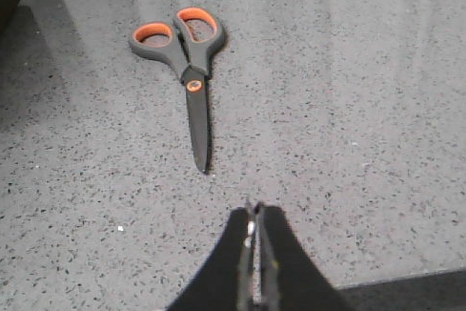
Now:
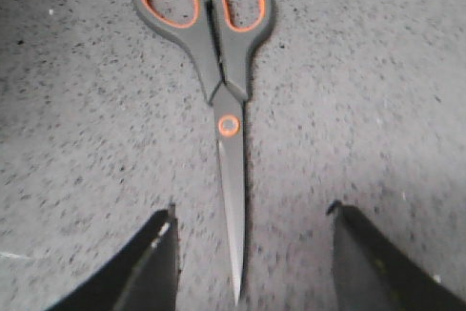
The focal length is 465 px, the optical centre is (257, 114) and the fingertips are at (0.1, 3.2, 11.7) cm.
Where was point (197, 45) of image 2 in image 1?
[171, 52]
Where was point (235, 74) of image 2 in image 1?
[198, 62]
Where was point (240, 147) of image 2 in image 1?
[203, 96]
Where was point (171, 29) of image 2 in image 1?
[153, 48]
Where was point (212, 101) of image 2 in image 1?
[182, 79]
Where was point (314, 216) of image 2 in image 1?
[260, 126]
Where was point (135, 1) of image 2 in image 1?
[130, 41]
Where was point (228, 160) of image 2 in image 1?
[194, 103]
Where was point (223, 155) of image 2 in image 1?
[191, 100]
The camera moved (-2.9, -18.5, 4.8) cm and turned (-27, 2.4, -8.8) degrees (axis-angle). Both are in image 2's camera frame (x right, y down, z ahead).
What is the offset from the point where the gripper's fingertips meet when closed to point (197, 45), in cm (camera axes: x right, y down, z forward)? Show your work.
Match in image 1: (171, 52)
Lens distortion: small
Without the rotation = (171, 52) rotated by (27, -2.4, 8.8) degrees = (162, -227)
Shift in y = -227 − 45 = -272 px
Pixels from centre = -227 − 114 = -341 px
Depth = (focal length × move down − pixels from centre × move ahead) / shift = (465 × (-18.5) − (-341) × 4.8) / (-272) = (-8602.5 − (-1636.8)) / (-272) = -6965.7 / (-272) = 25.6 cm
Right of the camera = (x − centre x) × depth / focal length = (197 − 257) × 25.6 / 465 = -3.3 cm
Down from the camera = (y − centre y) × depth / focal length = (45 − 114) × 25.6 / 465 = -3.8 cm
Offset = (right, down, depth) − fingertips = (-3.3, -3.8, 25.6) − (0.1, 3.2, 11.7) = (-3.4, -7.0, 13.9) cm
Is that point where the fingertips would close? no
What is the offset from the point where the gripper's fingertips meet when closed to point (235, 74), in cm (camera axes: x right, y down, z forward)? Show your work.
Match in image 1: (198, 62)
Lens distortion: small
Without the rotation = (198, 62) rotated by (27, -2.4, 8.8) degrees = (194, -206)
Shift in y = -206 − 74 = -280 px
Pixels from centre = -206 − 114 = -320 px
Depth = (focal length × move down − pixels from centre × move ahead) / shift = (465 × (-18.5) − (-320) × 4.8) / (-280) = (-8602.5 − (-1536)) / (-280) = -7066.5 / (-280) = 25.2 cm
Right of the camera = (x − centre x) × depth / focal length = (235 − 257) × 25.2 / 465 = -1.2 cm
Down from the camera = (y − centre y) × depth / focal length = (74 − 114) × 25.2 / 465 = -2.2 cm
Offset = (right, down, depth) − fingertips = (-1.2, -2.2, 25.2) − (0.1, 3.2, 11.7) = (-1.3, -5.4, 13.5) cm
Is that point where the fingertips would close? no
